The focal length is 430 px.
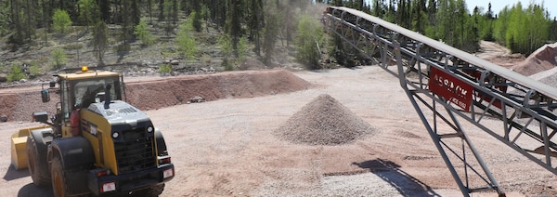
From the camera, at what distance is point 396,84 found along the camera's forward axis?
36969 mm

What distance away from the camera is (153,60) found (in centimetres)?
4612

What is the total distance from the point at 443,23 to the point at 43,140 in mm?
64936

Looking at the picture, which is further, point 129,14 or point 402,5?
point 402,5

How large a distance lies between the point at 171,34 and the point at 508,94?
55545 mm

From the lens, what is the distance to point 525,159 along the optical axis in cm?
1444

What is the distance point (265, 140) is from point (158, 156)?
764cm

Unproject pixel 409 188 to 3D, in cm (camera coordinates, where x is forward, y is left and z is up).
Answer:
(1190, -364, -249)

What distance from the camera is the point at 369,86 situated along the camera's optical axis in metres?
34.8

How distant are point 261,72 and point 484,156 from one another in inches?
843

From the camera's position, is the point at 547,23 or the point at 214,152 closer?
the point at 214,152

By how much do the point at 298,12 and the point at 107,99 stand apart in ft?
177

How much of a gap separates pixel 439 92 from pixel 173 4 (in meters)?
67.1

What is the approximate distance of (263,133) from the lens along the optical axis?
1859cm

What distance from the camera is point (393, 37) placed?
11969 mm

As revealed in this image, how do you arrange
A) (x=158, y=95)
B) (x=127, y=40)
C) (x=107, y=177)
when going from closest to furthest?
(x=107, y=177) → (x=158, y=95) → (x=127, y=40)

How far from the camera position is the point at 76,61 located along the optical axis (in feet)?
148

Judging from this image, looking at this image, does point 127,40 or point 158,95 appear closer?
point 158,95

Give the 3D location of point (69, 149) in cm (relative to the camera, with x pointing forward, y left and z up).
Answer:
(905, 442, -107)

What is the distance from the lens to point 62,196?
31.2ft

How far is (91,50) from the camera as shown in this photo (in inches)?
1971

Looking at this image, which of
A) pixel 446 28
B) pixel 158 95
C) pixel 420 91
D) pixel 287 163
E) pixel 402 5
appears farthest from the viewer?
pixel 402 5

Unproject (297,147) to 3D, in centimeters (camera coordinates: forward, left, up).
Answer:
(1603, -71, -182)
